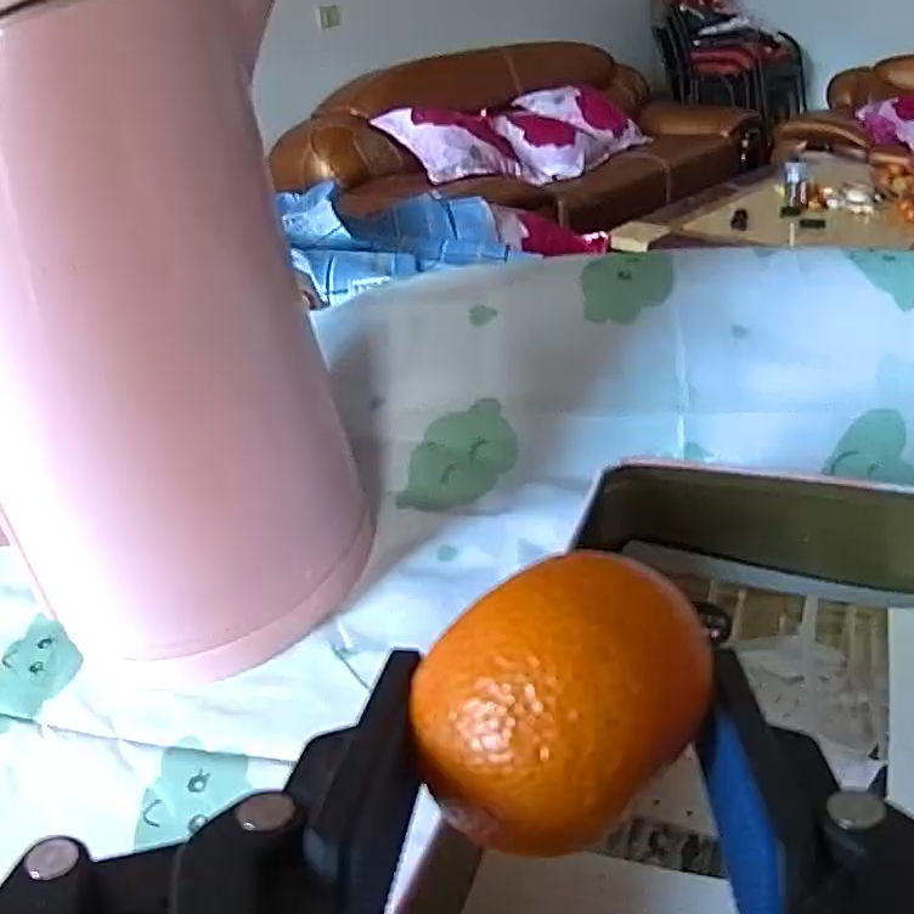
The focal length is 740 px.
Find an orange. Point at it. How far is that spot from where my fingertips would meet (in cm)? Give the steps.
Where the fingertips would meet: at (560, 676), depth ≈ 13.1 cm
Orange: at (566, 684), depth ≈ 9.2 cm
Ahead = object depth − fingertip depth = 9.2 − 13.1 = -3.9 cm
Right of the fingertips ≈ 0.1 cm
Down from the fingertips ≈ -0.9 cm
Distance = √(ahead² + right² + down²) = √((-3.9)² + 0.1² + (-0.9)²) = 4.0 cm
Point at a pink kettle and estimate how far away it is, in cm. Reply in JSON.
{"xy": [60, 153], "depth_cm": 15.0}
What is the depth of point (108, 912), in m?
0.061
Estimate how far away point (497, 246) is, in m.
1.428
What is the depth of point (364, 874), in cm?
7.3
